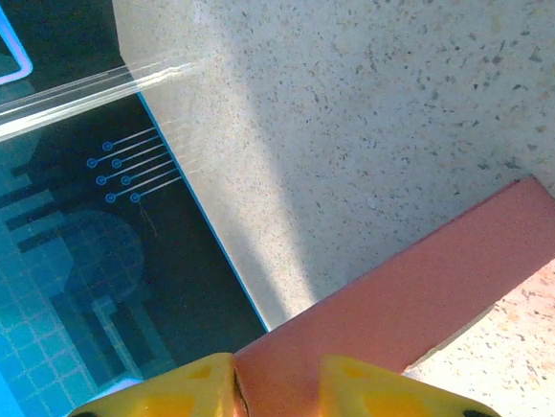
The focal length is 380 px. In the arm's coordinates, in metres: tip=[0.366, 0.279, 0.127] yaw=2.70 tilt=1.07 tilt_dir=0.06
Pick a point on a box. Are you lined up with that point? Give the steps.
Box: pixel (414, 297)
Spot straight below the gripper: (278, 372)
Error right in the picture ≈ 0.002 m
Error up in the picture ≈ -0.006 m (measured in the arm's xy plane; from this camera angle, the point appears above the landing spot)
Picture right, in the arm's axes = (cos(yaw), sin(yaw)) = (cos(2.70), sin(2.70)) = (-0.904, 0.427)
Picture up, in the arm's axes = (-sin(yaw), cos(yaw)) = (-0.427, -0.904)
Move = error right × picture right + error up × picture up = 0.002 × (-0.904, 0.427) + (-0.006) × (-0.427, -0.904) = (0.001, 0.006) m
New position = tip + move = (0.366, 0.279) + (0.001, 0.006) = (0.367, 0.285) m
Distance to move = √(0.001² + 0.006²) = 0.006 m
Lined up (within 0.02 m)? 0.006 < 0.02, so yes
